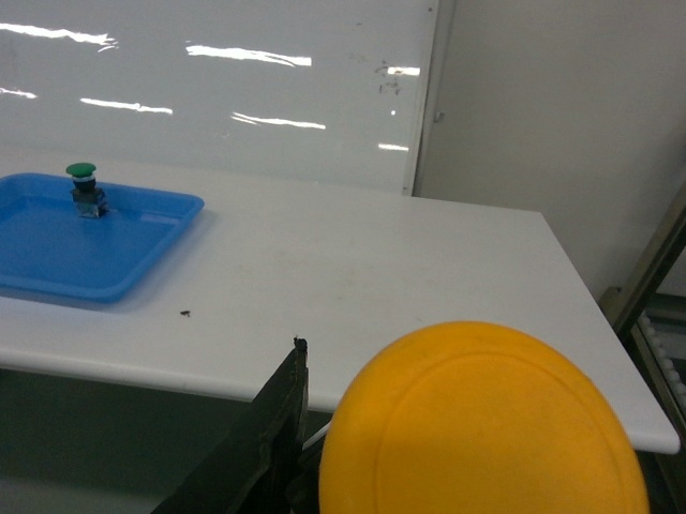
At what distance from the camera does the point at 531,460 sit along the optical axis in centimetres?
6.2

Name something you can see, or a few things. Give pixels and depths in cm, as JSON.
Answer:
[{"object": "yellow button", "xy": [481, 423], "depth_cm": 6.5}]

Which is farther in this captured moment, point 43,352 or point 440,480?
point 43,352

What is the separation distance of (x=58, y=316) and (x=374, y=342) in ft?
1.16

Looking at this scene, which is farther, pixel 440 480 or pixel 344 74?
pixel 344 74

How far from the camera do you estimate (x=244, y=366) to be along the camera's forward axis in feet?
1.45

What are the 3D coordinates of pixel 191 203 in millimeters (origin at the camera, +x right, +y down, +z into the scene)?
(-246, -99, 665)

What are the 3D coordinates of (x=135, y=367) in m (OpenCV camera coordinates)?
(-0.214, 0.100, 0.429)

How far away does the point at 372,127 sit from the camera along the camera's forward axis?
81.8 centimetres

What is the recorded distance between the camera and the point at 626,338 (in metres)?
1.19

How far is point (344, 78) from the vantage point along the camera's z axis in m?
0.80

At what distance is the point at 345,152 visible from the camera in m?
0.83

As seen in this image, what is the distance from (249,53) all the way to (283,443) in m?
0.86

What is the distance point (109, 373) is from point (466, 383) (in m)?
0.45

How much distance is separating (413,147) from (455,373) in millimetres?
801

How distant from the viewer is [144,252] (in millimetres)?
594

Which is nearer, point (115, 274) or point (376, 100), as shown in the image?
point (115, 274)

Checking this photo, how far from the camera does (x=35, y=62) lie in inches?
32.67
